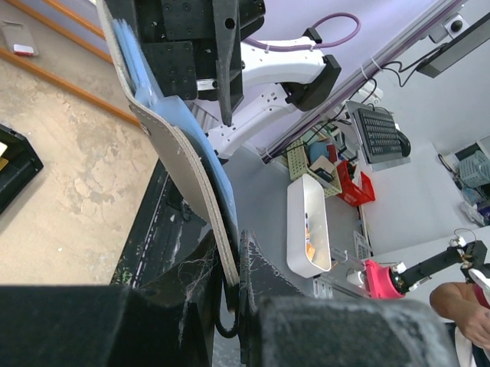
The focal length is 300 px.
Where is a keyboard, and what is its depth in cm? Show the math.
Position in the image: (381, 144)
Edges: (372, 110), (386, 160)
Span in the image = √((386 − 372)² + (160 − 110)²) = 52 px
Real span ≈ 14.8 cm
Depth = focal length × real span ÷ span in the image = 300 × 14.8 ÷ 52 = 85.4 cm
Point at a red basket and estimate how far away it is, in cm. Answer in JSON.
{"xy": [354, 195], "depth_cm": 324.2}
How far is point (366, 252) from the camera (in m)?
2.97
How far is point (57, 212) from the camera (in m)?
0.52
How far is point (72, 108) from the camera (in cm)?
65.0
